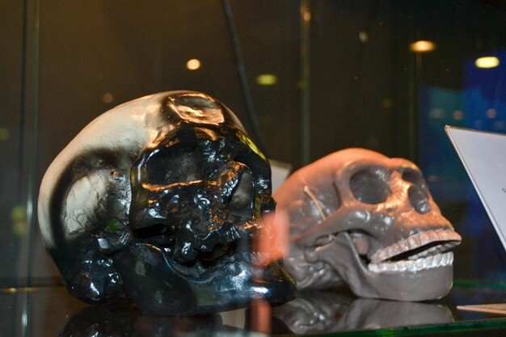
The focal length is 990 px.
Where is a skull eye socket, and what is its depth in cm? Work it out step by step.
Pixel: (182, 165)
Edges: (145, 166), (222, 163)
Apparent span = √((222 - 145)² + (166 - 163)²) = 77 px
True span ≈ 5.8 cm
Distance from the camera = focal length × true span / apparent span = 990 × 5.8 / 77 = 74.6 cm
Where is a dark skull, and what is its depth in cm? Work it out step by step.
Pixel: (162, 208)
Edges: (48, 169), (291, 280)
Apparent span = √((291 - 48)² + (280 - 169)²) = 267 px
True span ≈ 20.4 cm
Distance from the camera = focal length × true span / apparent span = 990 × 20.4 / 267 = 75.6 cm
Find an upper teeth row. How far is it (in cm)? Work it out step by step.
Pixel: (417, 244)
Edges: (371, 256), (457, 233)
Apparent span = √((457 - 371)² + (256 - 233)²) = 89 px
True span ≈ 7.8 cm
Distance from the camera = focal length × true span / apparent span = 990 × 7.8 / 89 = 86.8 cm
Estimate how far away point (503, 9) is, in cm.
97.9
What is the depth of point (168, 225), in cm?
72.8
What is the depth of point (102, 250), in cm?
77.3
